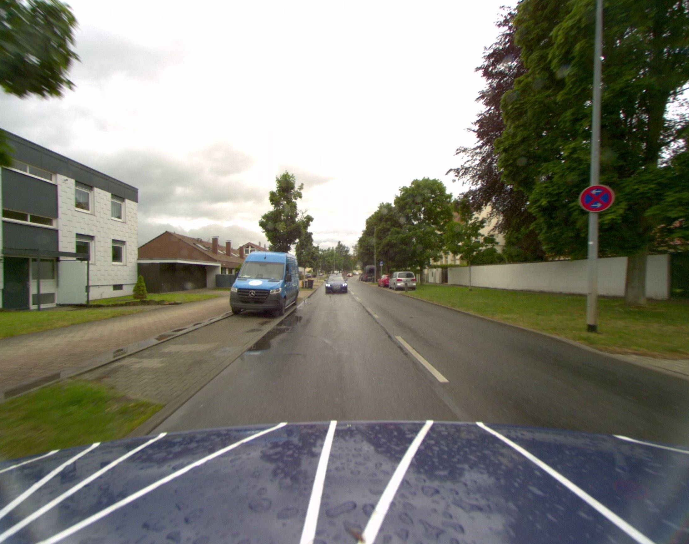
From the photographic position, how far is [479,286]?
27.2 m

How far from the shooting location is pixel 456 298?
1624 cm

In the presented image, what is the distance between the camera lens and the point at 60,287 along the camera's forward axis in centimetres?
1319

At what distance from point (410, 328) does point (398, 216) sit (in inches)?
878

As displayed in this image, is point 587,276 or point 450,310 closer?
point 450,310

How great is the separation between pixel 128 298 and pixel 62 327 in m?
9.90

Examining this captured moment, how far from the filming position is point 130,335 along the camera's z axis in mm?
7192

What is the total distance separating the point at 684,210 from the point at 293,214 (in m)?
15.3

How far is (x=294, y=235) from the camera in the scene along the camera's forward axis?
15.9 meters

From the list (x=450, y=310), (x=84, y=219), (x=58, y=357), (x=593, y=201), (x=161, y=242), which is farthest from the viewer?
(x=161, y=242)

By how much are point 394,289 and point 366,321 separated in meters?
17.9

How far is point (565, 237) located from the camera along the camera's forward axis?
9.17 meters

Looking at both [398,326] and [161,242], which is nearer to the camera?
[398,326]

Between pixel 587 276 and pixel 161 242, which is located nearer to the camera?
pixel 587 276

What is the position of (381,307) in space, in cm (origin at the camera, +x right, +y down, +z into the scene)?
(180, 179, 1423)

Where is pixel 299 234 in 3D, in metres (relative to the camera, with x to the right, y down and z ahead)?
(-2.57, -2.08, 15.89)

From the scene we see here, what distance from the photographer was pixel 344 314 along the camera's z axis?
1189 centimetres

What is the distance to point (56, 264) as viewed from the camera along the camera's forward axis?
13.3m

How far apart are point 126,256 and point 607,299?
89.1ft

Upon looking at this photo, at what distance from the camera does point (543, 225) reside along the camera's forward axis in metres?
9.99

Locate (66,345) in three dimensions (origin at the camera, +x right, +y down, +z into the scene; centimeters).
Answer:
(-631, 166, 616)

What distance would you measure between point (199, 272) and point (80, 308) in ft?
37.2

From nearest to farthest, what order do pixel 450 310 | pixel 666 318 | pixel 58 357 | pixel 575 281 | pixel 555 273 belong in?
1. pixel 58 357
2. pixel 666 318
3. pixel 450 310
4. pixel 575 281
5. pixel 555 273
